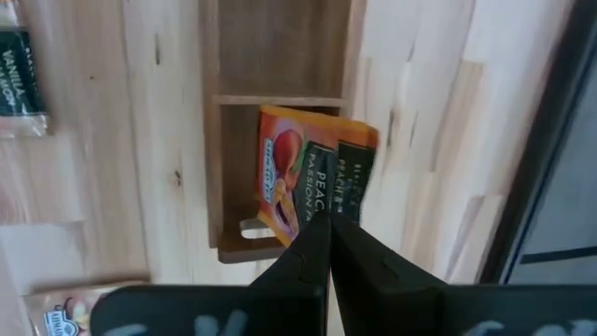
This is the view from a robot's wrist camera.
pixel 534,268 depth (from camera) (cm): 185.6
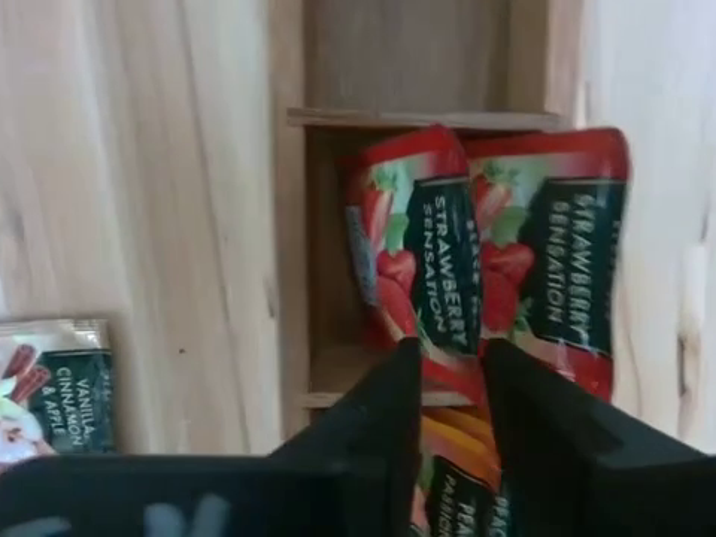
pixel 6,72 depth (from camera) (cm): 17.2
